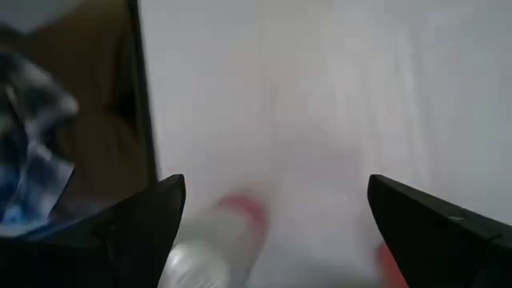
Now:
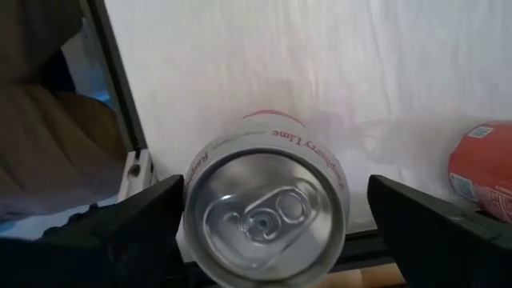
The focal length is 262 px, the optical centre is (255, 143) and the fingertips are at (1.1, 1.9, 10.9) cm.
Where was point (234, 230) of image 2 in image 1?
out of view
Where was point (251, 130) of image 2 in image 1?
[203, 232]
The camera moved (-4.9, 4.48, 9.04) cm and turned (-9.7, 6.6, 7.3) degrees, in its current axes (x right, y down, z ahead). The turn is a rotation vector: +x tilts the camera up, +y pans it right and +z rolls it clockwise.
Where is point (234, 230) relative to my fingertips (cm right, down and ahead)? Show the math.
Same point in image 1: out of view, so can't triangulate
Estimated depth ≈ 9.0 cm
Right of the camera = (x - centre x) × depth / focal length = (234 - 255) × 9.0 / 262 = -0.7 cm
Down from the camera = (y - centre y) × depth / focal length = (230 - 143) × 9.0 / 262 = 3.0 cm
Offset = (right, down, depth) - fingertips = (-0.7, 3.0, 9.0) - (1.1, 1.9, 10.9) = (-1.8, 1.1, -1.9) cm
Between the fingers? yes
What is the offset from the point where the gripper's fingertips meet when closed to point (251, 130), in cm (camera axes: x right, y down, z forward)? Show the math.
Same point in image 1: (203, 232)
Lens distortion: small
With the camera's turn undone = (203, 232) rotated by (9.7, -6.6, -7.3) degrees = (183, 194)
Disparity in x = 183 - 251 = -68 px
Pixels from centre = 183 - 255 = -72 px
Depth = (focal length × move right - pixels from centre × move ahead) / disparity = (262 × (-4.9) - (-72) × 9.04) / (-68) = (-1283.8 - (-650.88)) / (-68) = -632.92 / (-68) = 9.3 cm
Right of the camera = (x - centre x) × depth / focal length = (251 - 255) × 9.3 / 262 = -0.1 cm
Down from the camera = (y - centre y) × depth / focal length = (130 - 143) × 9.3 / 262 = -0.5 cm
Offset = (right, down, depth) - fingertips = (-0.1, -0.5, 9.3) - (1.1, 1.9, 10.9) = (-1.2, -2.4, -1.6) cm
Between the fingers? no
